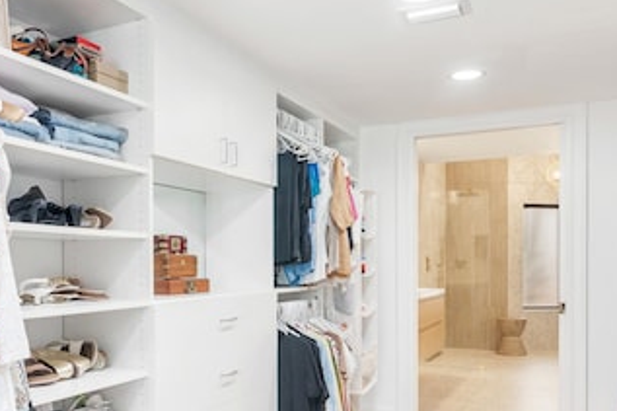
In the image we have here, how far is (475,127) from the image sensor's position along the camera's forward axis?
392cm

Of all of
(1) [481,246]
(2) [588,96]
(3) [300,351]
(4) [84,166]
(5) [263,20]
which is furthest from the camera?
(1) [481,246]

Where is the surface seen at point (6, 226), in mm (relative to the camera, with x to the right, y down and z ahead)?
(-753, 56, 1444)

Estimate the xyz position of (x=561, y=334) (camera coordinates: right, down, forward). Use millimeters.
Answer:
(1567, 807, 3668)

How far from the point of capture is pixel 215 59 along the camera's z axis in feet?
8.23

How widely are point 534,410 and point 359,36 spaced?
351cm

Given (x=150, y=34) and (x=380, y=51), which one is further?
(x=380, y=51)

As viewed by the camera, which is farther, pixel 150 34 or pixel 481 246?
pixel 481 246

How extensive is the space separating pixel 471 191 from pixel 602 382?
183 inches

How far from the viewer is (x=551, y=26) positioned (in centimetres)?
249

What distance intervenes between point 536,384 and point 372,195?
2.87 meters

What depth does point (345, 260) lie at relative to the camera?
3325 mm

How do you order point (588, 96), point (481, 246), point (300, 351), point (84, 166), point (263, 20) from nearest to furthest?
1. point (84, 166)
2. point (263, 20)
3. point (300, 351)
4. point (588, 96)
5. point (481, 246)

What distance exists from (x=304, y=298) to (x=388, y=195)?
989 mm

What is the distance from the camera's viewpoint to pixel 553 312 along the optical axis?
7.43 metres

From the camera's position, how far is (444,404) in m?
4.82

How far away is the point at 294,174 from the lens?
3.03m

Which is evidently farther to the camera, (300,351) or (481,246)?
(481,246)

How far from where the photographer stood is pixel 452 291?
25.7 feet

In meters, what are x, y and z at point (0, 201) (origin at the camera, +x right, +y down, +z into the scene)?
(-0.74, -0.01, 1.41)

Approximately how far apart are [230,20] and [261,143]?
2.05 ft

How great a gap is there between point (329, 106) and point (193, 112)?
1.45 metres

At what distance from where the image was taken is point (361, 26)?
2.46 m
